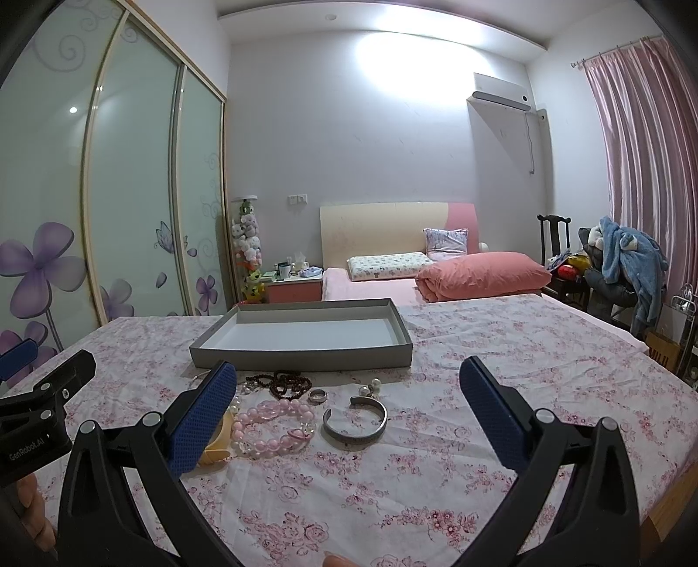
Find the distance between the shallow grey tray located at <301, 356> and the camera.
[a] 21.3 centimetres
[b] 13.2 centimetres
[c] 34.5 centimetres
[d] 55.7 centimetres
c
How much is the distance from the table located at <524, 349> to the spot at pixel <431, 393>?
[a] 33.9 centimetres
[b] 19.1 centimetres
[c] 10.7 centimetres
b
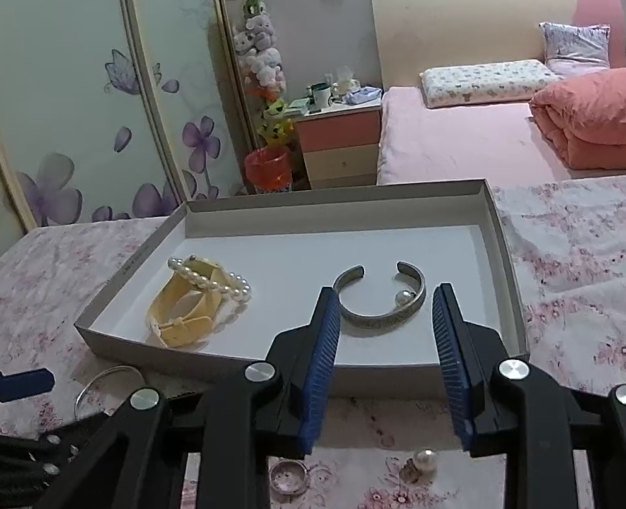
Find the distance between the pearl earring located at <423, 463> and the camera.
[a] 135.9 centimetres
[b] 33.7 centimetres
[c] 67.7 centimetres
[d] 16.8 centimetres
d
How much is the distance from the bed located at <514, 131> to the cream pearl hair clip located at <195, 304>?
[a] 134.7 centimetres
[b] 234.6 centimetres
a
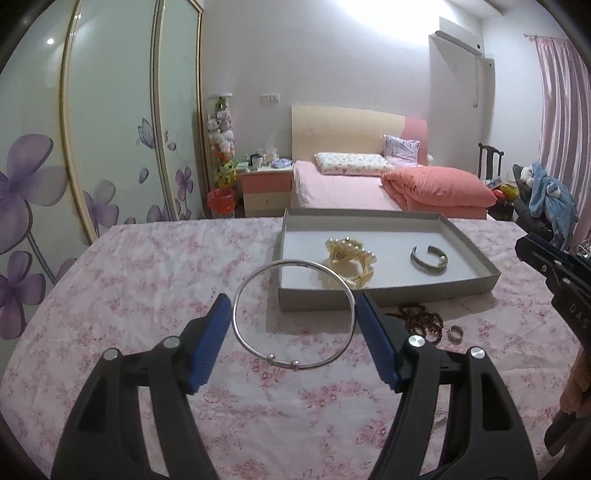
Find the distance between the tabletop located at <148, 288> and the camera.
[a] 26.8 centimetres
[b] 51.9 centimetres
a
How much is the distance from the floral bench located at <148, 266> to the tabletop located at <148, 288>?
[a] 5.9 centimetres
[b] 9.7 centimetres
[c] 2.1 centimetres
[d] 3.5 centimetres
a
